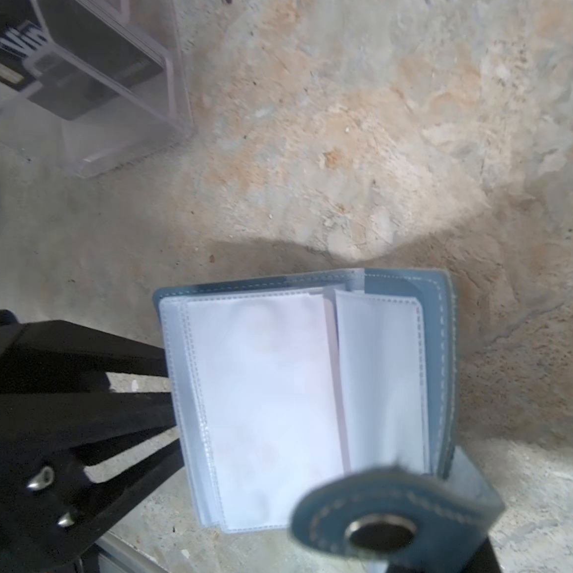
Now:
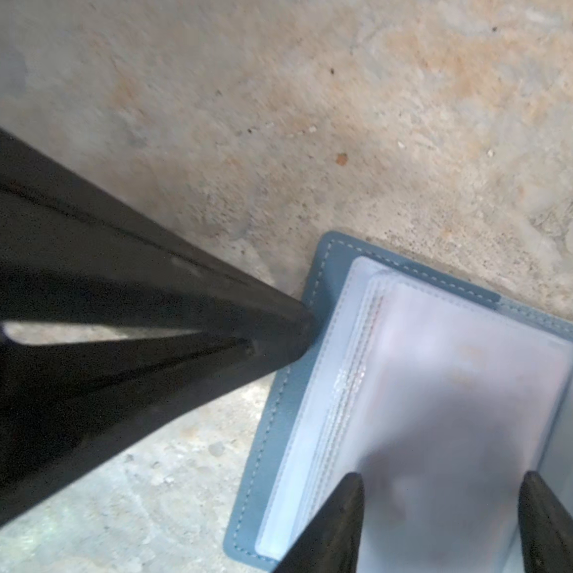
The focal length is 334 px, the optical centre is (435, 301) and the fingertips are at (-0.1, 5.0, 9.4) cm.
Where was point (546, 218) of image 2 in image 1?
[313, 242]
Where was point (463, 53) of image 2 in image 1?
[237, 162]
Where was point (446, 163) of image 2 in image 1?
[253, 234]
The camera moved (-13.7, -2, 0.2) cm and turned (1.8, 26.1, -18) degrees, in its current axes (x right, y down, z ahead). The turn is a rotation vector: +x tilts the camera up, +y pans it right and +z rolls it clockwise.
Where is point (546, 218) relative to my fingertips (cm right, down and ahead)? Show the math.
Same point in image 1: (313, 242)
Lens distortion: small
Corrected for the turn = (313, 242) rotated by (-1.8, -26.1, 18) degrees = (129, 161)
Parallax in x = 129 − 546 = -417 px
Pixels from centre = 129 − 435 = -306 px
Depth = (focal length × move right − pixels from centre × move ahead) / parallax = (334 × (-13.7) − (-306) × 0.2) / (-417) = (-4575.8 − (-61.2)) / (-417) = -4514.6 / (-417) = 10.8 cm
Right of the camera ≈ 3.6 cm
Down from the camera ≈ -2.5 cm
Offset = (right, down, depth) − fingertips = (3.6, -2.5, 10.8) − (-0.1, 5.0, 9.4) = (3.7, -7.5, 1.4) cm
Between the fingers? no
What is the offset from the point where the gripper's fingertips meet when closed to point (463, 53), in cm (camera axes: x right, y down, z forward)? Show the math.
Same point in image 1: (237, 162)
Lens distortion: small
Corrected for the turn = (237, 162) rotated by (-1.8, -26.1, 18) degrees = (36, 1)
Parallax in x = 36 − 463 = -427 px
Pixels from centre = 36 − 435 = -399 px
Depth = (focal length × move right − pixels from centre × move ahead) / parallax = (334 × (-13.7) − (-399) × 0.2) / (-427) = (-4575.8 − (-79.8)) / (-427) = -4496 / (-427) = 10.5 cm
Right of the camera ≈ 0.9 cm
Down from the camera ≈ -7.3 cm
Offset = (right, down, depth) − fingertips = (0.9, -7.3, 10.5) − (-0.1, 5.0, 9.4) = (1.0, -12.3, 1.1) cm
Between the fingers? no
